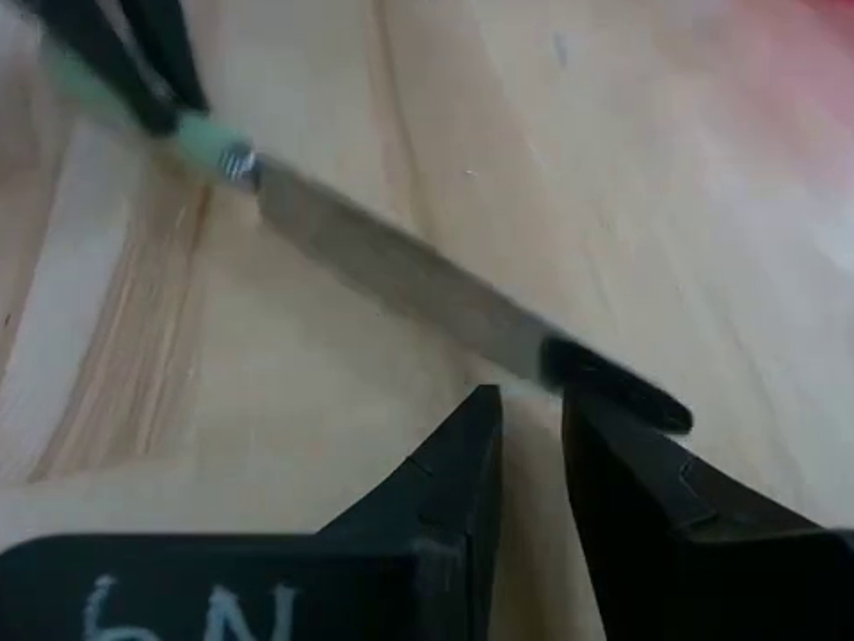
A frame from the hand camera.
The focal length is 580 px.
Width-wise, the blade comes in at 0.015 m.
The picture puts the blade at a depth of 0.137 m.
